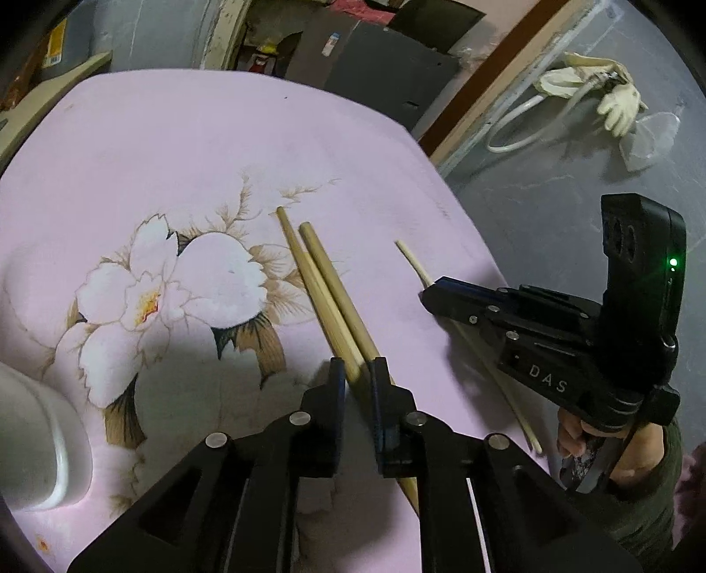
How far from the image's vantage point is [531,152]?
23.38 inches

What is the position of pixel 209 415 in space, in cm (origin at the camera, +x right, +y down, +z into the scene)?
(-5.7, 4.7, 8.9)

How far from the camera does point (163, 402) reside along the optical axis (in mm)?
81

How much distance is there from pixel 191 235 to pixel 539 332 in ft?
0.604

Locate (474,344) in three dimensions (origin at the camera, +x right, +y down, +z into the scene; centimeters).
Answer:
(8.3, 3.3, 17.4)

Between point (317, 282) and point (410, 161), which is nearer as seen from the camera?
point (317, 282)

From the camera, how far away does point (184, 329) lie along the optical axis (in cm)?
9.8

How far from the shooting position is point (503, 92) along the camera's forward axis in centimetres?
51.4

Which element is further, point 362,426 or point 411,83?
point 411,83

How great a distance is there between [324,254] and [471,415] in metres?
0.133

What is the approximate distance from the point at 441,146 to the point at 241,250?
2.757ft

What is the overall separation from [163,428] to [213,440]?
0.120 feet

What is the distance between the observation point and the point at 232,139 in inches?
6.28

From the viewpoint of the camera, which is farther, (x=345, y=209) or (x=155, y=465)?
(x=345, y=209)

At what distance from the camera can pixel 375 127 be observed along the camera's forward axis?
0.898 feet

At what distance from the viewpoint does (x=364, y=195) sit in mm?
196

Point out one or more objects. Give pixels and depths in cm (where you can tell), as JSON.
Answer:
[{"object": "pale stick", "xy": [413, 262], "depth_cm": 18.3}, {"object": "pink flowered tablecloth", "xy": [221, 146], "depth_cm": 15.2}, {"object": "white cylindrical holder", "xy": [31, 441]}]

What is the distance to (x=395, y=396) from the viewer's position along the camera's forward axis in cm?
9.5
